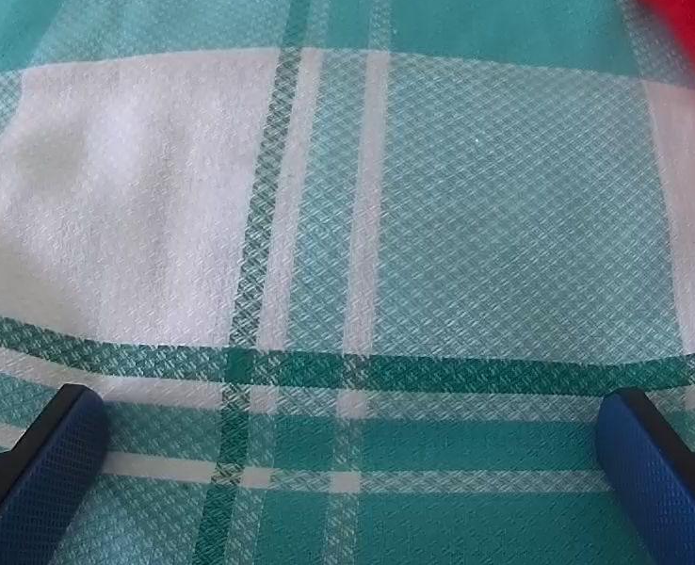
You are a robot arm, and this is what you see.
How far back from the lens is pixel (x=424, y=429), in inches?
Roughly 3.6 in
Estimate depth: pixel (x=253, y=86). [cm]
Roughly 13.0 cm
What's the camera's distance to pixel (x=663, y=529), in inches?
Roughly 2.8 in
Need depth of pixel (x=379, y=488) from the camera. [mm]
Roughly 87 mm
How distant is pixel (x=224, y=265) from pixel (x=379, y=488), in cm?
Roughly 5.0 cm
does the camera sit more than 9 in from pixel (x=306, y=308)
Nope
